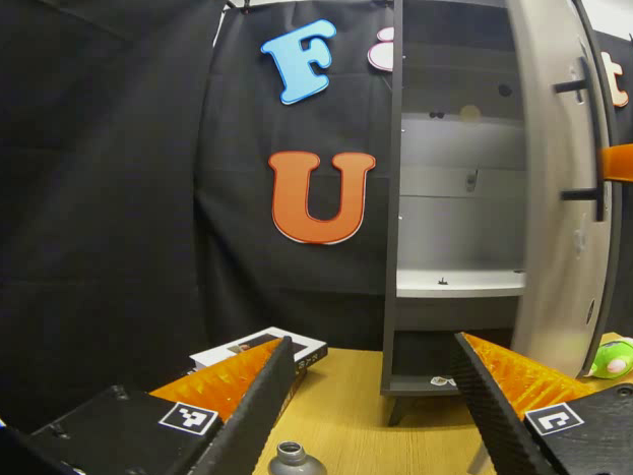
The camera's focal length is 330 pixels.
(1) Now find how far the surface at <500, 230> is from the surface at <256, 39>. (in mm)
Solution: Approx. 1055 millimetres.
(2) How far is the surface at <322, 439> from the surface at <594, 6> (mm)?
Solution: Approx. 1988 millimetres.
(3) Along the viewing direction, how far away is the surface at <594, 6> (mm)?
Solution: Approx. 665 millimetres.
